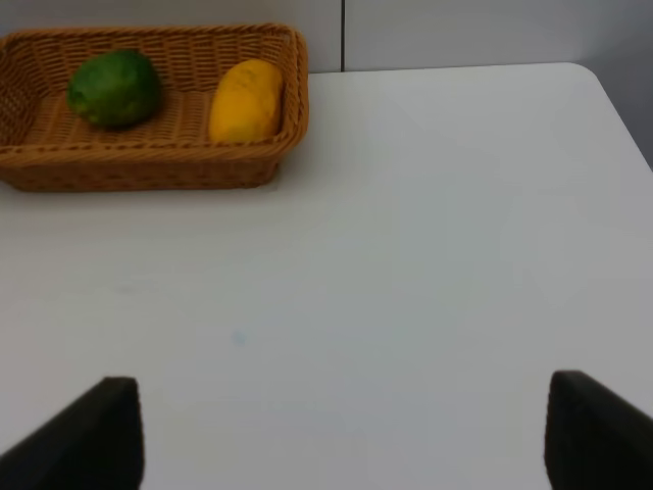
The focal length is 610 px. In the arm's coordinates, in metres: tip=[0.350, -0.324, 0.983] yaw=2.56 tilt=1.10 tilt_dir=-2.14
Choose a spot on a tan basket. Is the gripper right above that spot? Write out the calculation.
Tan basket: pixel (51, 150)
Where the gripper would land: below the picture
Gap right in the picture: about -0.222 m
Gap up in the picture: about 0.318 m
Picture right, in the arm's axes = (cos(yaw), sin(yaw)) = (cos(2.56), sin(2.56)) = (-0.836, 0.549)
Picture up, in the arm's axes = (-sin(yaw), cos(yaw)) = (-0.549, -0.836)
Move = gap right * picture right + gap up * picture up = -0.222 * (-0.836, 0.549) + 0.318 * (-0.549, -0.836) = (0.011, -0.388) m
Goal = tip + move = (0.350, -0.324) + (0.011, -0.388) = (0.361, -0.712) m
Distance to move = sqrt(0.011^2 + (-0.388)^2) = 0.388 m
Lined up (within 0.02 m)? 0.388 >= 0.02, so no
